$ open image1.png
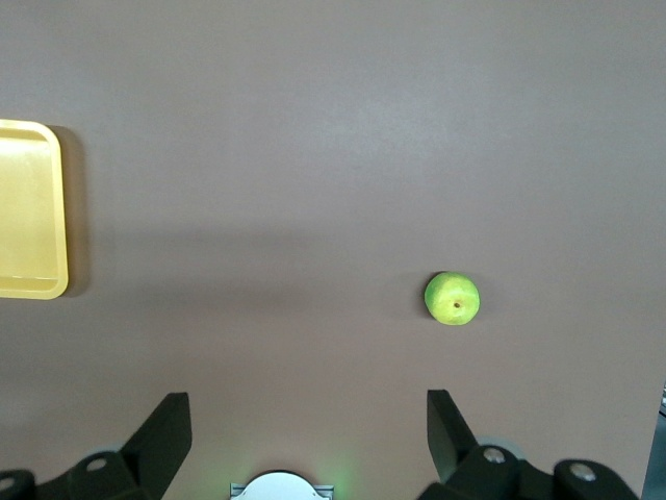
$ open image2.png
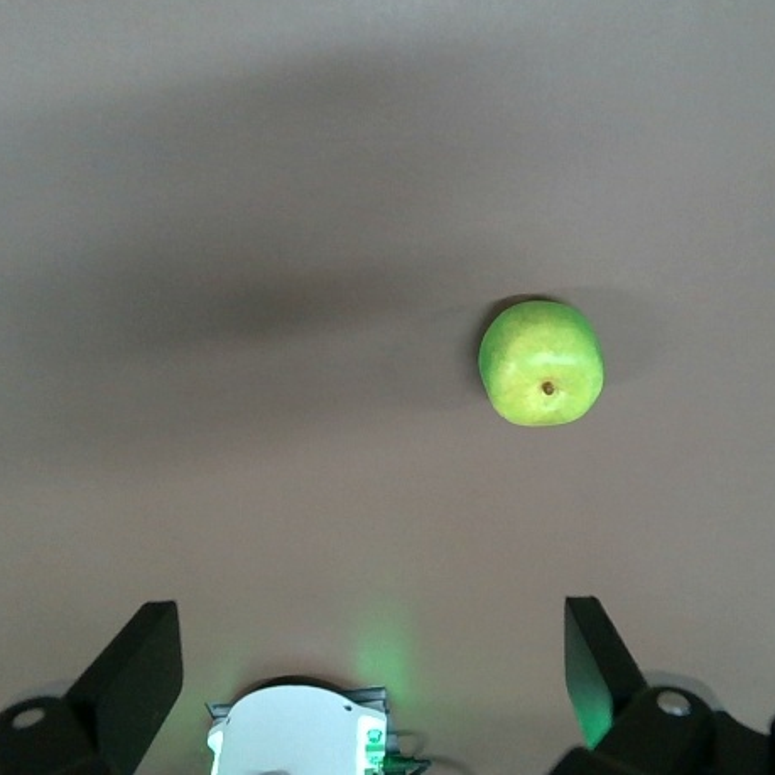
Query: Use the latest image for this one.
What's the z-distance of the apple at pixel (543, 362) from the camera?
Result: The depth is 406 mm.
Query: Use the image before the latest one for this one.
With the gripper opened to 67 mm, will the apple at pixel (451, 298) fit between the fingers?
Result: No.
